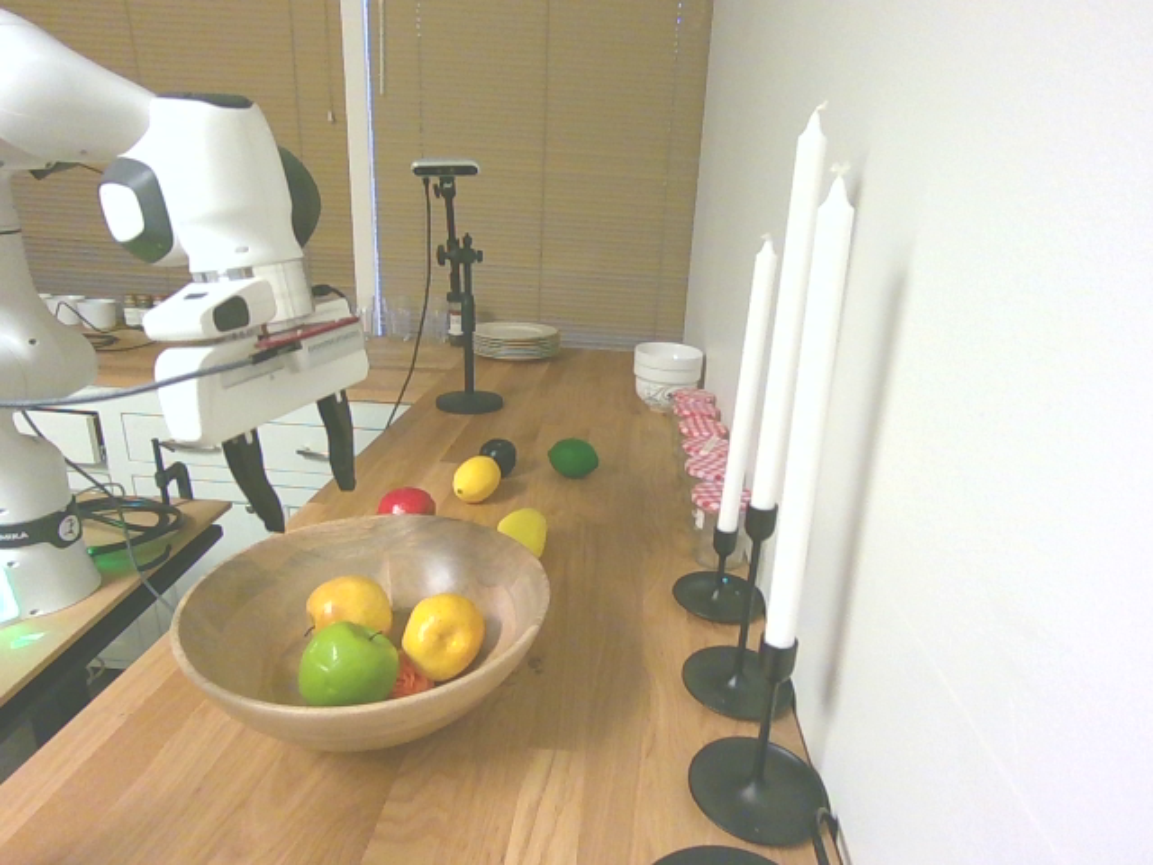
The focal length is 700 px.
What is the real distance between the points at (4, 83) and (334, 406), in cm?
41.0
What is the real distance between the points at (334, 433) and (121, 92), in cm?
38.8
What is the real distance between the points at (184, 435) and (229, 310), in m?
0.10
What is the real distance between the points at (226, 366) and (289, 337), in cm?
5.7
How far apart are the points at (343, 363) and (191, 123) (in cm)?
22.5
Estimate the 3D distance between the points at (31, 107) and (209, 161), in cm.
28.5
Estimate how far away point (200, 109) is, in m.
0.51
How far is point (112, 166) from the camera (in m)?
0.56
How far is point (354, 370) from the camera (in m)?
0.67
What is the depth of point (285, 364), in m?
0.59
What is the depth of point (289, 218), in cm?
57.0
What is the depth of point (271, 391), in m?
0.58
